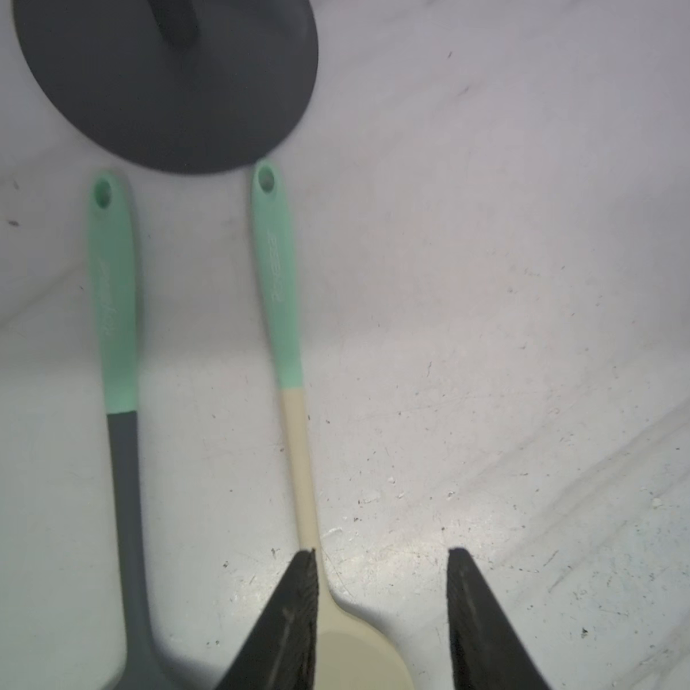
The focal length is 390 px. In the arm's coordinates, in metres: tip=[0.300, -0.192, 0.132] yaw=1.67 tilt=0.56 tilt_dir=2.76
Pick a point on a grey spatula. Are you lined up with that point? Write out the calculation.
Grey spatula: at (122, 467)
Going straight down, the gripper lands at: (317, 452)
Offset right in the picture: about -0.091 m
Offset up in the picture: about 0.001 m
Picture right, in the arm's axes = (cos(yaw), sin(yaw)) = (cos(1.67), sin(1.67)) = (-0.099, 0.995)
Picture up, in the arm's axes = (-sin(yaw), cos(yaw)) = (-0.995, -0.099)
Move = offset right * picture right + offset up * picture up = -0.091 * (-0.099, 0.995) + 0.001 * (-0.995, -0.099) = (0.008, -0.091) m
New position = tip + move = (0.300, -0.192) + (0.008, -0.091) = (0.308, -0.283) m
Distance to move = sqrt(0.008^2 + (-0.091)^2) = 0.091 m
Lined up (within 0.02 m)? 0.091 >= 0.02, so no
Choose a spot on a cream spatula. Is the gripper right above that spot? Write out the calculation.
Cream spatula: at (295, 467)
Going straight down, the gripper lands at: (317, 452)
Offset right in the picture: about -0.012 m
Offset up in the picture: about -0.006 m
Picture right, in the arm's axes = (cos(yaw), sin(yaw)) = (cos(1.67), sin(1.67)) = (-0.099, 0.995)
Picture up, in the arm's axes = (-sin(yaw), cos(yaw)) = (-0.995, -0.099)
Move = offset right * picture right + offset up * picture up = -0.012 * (-0.099, 0.995) + (-0.006) * (-0.995, -0.099) = (0.007, -0.011) m
New position = tip + move = (0.300, -0.192) + (0.007, -0.011) = (0.307, -0.203) m
Distance to move = sqrt(0.007^2 + (-0.011)^2) = 0.013 m
Lined up (within 0.02 m)? 0.013 < 0.02, so yes
